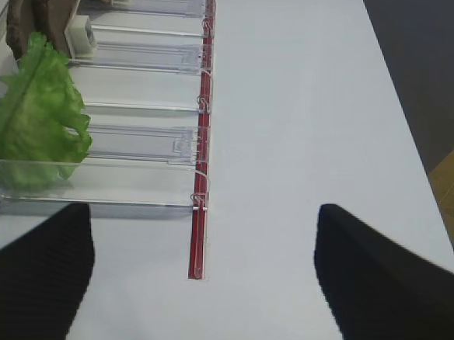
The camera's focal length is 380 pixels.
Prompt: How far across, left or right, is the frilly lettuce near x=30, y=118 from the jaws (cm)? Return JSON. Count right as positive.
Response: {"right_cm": -13.1}

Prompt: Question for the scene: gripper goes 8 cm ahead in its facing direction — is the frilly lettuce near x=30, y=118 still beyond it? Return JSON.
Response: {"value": true}

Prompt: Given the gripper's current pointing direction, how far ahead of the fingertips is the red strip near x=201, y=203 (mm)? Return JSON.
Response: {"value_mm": 171}

